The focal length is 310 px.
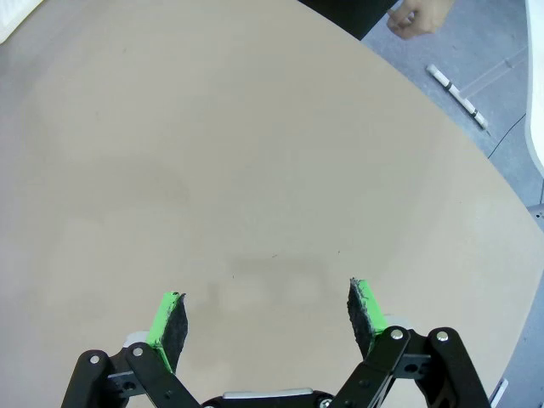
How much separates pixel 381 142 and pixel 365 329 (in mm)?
240

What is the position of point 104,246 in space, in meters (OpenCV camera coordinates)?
(-0.149, 0.032, 0.245)

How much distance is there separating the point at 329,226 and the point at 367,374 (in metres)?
0.208

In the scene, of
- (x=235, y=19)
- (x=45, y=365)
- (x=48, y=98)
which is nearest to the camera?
(x=45, y=365)

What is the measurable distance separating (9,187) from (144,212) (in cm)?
16.2

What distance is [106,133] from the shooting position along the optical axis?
0.259m

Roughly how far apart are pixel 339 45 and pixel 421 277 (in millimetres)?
276

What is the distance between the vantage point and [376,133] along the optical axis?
30.5 cm

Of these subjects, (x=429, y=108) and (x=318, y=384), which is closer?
(x=318, y=384)

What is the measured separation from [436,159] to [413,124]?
48mm

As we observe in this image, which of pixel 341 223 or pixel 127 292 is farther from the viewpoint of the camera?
pixel 341 223

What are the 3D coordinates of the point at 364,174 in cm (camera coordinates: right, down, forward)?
(9.3, -3.6, 29.6)

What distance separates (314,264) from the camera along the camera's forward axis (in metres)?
0.274

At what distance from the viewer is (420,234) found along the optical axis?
0.297 m

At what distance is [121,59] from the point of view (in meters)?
0.270

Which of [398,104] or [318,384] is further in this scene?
[398,104]

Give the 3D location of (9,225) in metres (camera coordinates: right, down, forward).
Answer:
(-0.264, 0.016, 0.228)

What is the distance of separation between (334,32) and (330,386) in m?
0.388

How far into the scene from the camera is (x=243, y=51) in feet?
0.963

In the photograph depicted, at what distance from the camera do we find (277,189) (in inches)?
10.96

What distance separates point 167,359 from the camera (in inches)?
4.01

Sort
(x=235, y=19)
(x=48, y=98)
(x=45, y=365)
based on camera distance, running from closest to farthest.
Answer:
1. (x=45, y=365)
2. (x=48, y=98)
3. (x=235, y=19)

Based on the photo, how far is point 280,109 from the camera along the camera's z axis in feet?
0.952
